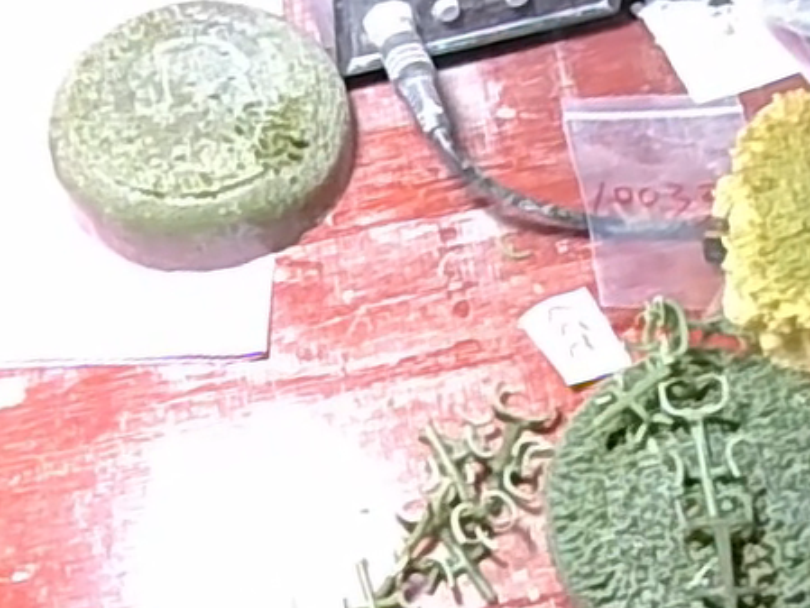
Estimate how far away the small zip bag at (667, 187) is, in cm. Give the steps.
Edges: (638, 97), (638, 310)
Actual size ≈ 7.8 cm
Apparent size = 310 − 97 = 213 px
Focal length ≈ 1100 px
Distance = focal length × actual size / apparent size = 1100 × 7.8 / 213 = 40.3 cm
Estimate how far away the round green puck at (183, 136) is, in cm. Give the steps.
Edges: (47, 136), (355, 136)
Actual size ≈ 11.2 cm
Apparent size = 355 − 47 = 308 px
Distance = focal length × actual size / apparent size = 1100 × 11.2 / 308 = 40.0 cm
